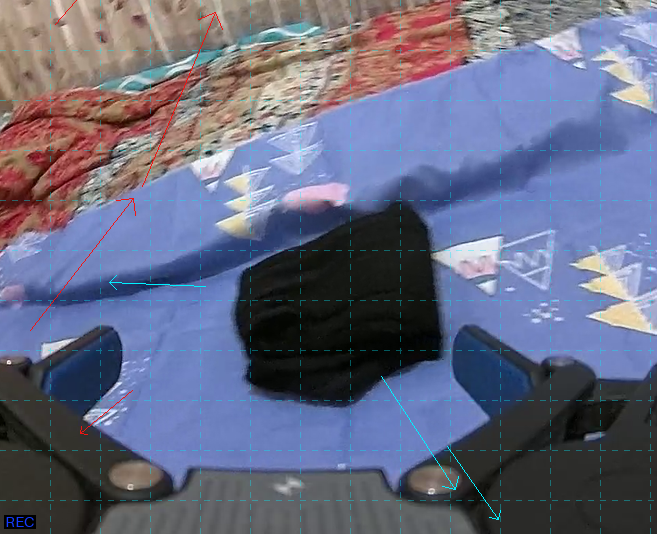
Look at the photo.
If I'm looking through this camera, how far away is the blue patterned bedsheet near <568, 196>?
approx. 0.566 m
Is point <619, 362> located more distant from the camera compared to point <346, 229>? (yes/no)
no
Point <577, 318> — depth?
approx. 0.429 m
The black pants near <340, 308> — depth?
approx. 0.468 m
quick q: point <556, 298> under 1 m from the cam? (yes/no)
yes
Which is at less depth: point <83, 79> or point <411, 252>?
point <411, 252>
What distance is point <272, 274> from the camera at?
approx. 0.523 m
